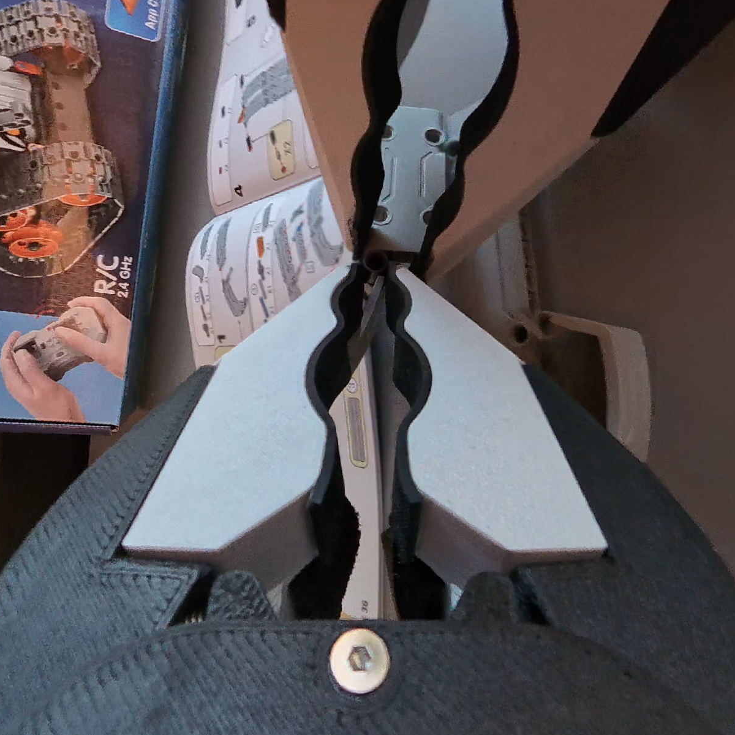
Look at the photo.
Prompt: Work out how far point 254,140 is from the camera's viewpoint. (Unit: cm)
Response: roughly 23.5 centimeters

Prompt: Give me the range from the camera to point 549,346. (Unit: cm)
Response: roughly 14.4 centimeters

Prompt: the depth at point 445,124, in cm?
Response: roughly 16.0 centimeters

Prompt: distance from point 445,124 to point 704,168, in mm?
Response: roughly 79 millimeters

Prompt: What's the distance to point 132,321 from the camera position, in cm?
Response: roughly 28.5 centimeters

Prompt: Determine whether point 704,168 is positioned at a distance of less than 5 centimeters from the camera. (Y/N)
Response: N

